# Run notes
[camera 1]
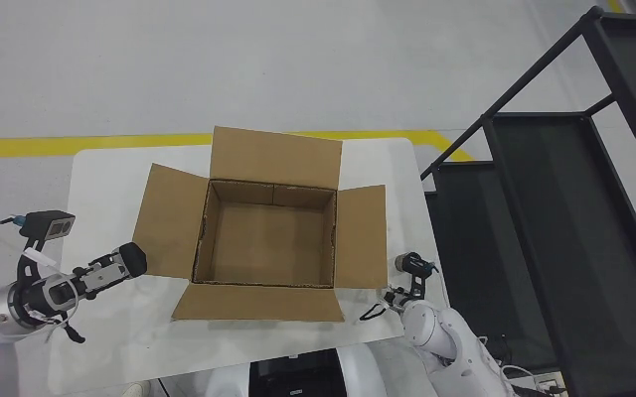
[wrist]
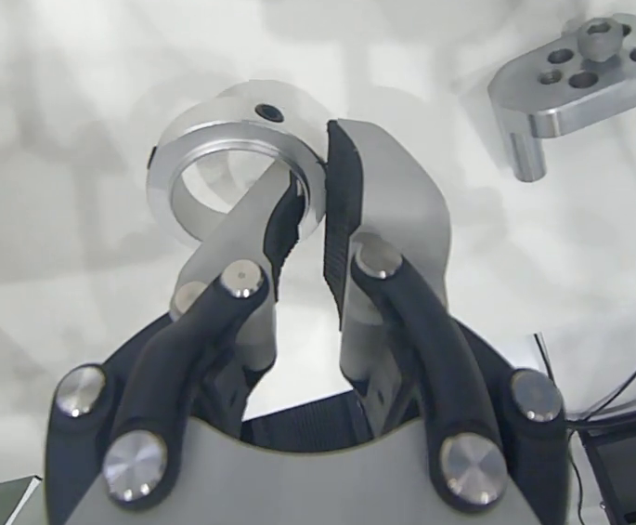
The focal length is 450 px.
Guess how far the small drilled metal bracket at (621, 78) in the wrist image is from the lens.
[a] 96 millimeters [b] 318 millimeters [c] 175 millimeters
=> a
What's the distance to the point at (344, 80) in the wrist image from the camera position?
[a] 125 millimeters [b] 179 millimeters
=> a
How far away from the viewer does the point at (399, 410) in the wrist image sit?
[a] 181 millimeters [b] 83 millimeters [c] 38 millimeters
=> b
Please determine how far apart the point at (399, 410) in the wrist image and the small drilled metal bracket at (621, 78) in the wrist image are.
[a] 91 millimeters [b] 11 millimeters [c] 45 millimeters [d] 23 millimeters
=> a
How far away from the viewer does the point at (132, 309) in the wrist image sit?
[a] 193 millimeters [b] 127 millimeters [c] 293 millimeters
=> a
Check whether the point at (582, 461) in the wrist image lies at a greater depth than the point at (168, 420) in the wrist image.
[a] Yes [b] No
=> a
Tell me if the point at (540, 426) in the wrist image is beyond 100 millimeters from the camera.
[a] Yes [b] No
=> b
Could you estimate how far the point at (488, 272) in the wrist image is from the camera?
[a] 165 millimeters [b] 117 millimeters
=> a
